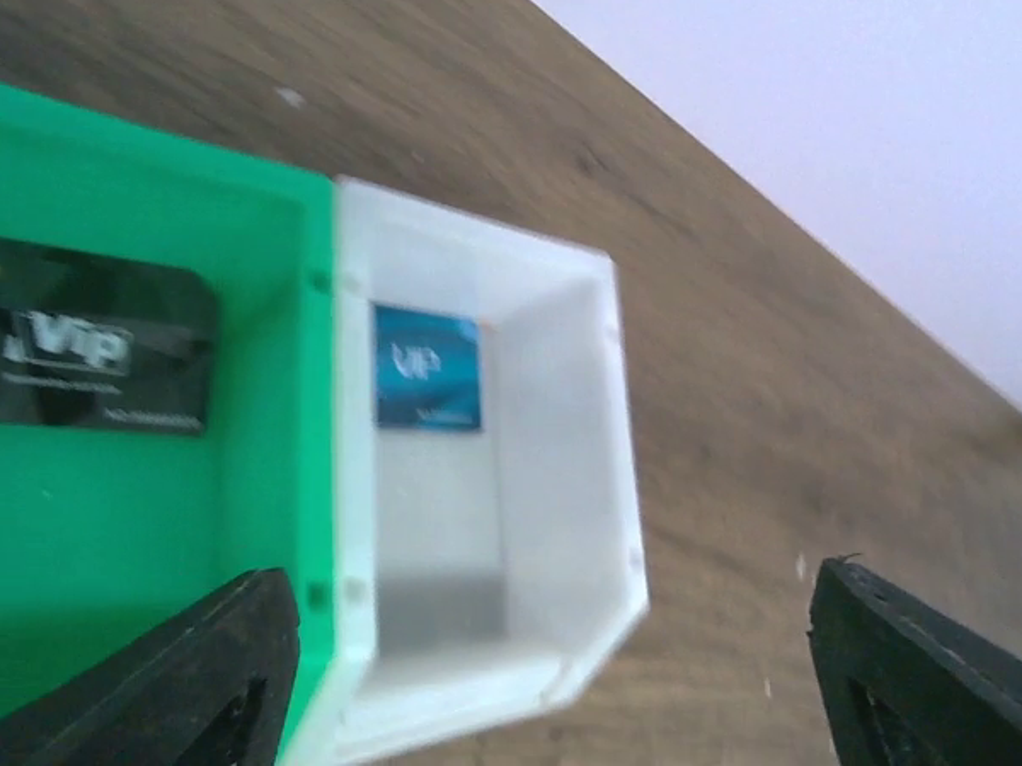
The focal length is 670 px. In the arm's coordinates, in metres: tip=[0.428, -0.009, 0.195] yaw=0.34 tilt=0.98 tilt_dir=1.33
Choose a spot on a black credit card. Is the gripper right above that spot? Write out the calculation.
Black credit card: pixel (106, 339)
Going straight down, the gripper lands at: (299, 602)
Gap right in the image ~ -0.050 m
Gap up in the image ~ 0.083 m
Image right, in the arm's axes = (cos(yaw), sin(yaw)) = (cos(0.34), sin(0.34)) = (0.943, 0.333)
Image up, in the arm's axes = (-sin(yaw), cos(yaw)) = (-0.333, 0.943)
Move = gap right * image right + gap up * image up = -0.050 * (0.943, 0.333) + 0.083 * (-0.333, 0.943) = (-0.075, 0.062) m
New position = tip + move = (0.428, -0.009) + (-0.075, 0.062) = (0.353, 0.053) m
Length of the move = sqrt((-0.075)**2 + 0.062**2) = 0.097 m
Lined up (within 0.02 m)? 0.097 >= 0.02, so no
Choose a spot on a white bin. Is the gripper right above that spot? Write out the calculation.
White bin: pixel (506, 583)
Going straight down, the gripper lands at: (299, 602)
Gap right in the image ~ 0.119 m
Gap up in the image ~ 0.008 m
Image right, in the arm's axes = (cos(yaw), sin(yaw)) = (cos(0.34), sin(0.34)) = (0.943, 0.333)
Image up, in the arm's axes = (-sin(yaw), cos(yaw)) = (-0.333, 0.943)
Move = gap right * image right + gap up * image up = 0.119 * (0.943, 0.333) + 0.008 * (-0.333, 0.943) = (0.110, 0.047) m
New position = tip + move = (0.428, -0.009) + (0.110, 0.047) = (0.538, 0.038) m
Length of the move = sqrt(0.110**2 + 0.047**2) = 0.120 m
Lined up (within 0.02 m)? 0.120 >= 0.02, so no
